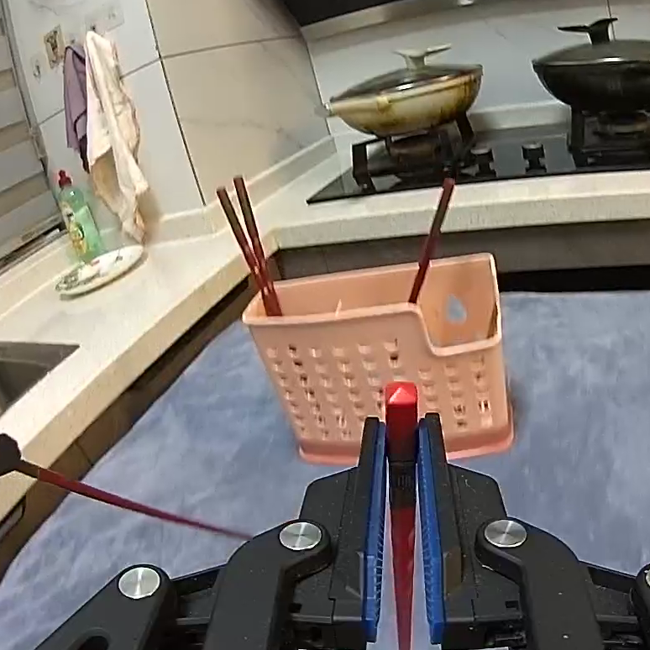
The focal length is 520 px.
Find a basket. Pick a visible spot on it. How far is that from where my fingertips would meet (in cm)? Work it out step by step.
Where the fingertips would meet: at (408, 449), depth ≈ 12.9 cm
Basket: at (347, 334), depth ≈ 36.3 cm
Forward = object depth - fingertip depth = 36.3 - 12.9 = 23.4 cm
Right of the fingertips ≈ -4.1 cm
Down from the fingertips ≈ -1.6 cm
Total distance = sqrt(forward^2 + right^2 + down^2) = sqrt(23.4^2 + (-4.1)^2 + (-1.6)^2) = 23.8 cm
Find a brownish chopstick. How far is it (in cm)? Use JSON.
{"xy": [243, 197], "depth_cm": 41.0}
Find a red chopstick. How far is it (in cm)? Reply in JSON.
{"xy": [431, 239], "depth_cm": 38.3}
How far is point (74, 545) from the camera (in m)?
0.375
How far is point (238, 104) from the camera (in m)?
1.025
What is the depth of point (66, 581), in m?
0.338
